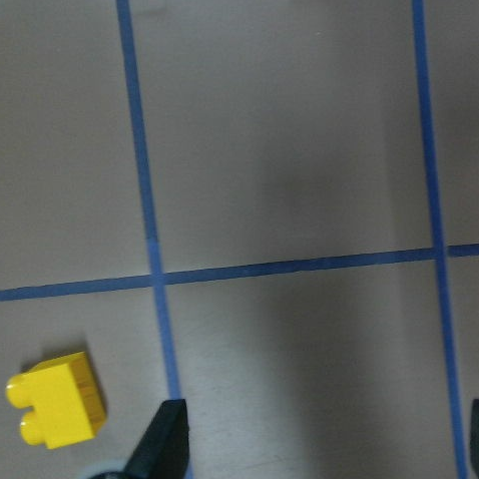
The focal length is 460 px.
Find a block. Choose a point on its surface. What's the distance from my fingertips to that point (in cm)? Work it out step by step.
Where the fingertips would meet: at (332, 407), depth ≈ 16.0 cm
Block: at (67, 416), depth ≈ 35.9 cm
Ahead = object depth − fingertip depth = 35.9 − 16.0 = 19.9 cm
Right of the fingertips ≈ -18.9 cm
Down from the fingertips ≈ 7.9 cm
Distance = √(ahead² + right² + down²) = √(19.9² + (-18.9)² + 7.9²) = 28.6 cm
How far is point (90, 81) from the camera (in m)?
0.375
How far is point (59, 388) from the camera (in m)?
0.357
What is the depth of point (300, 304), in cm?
39.7
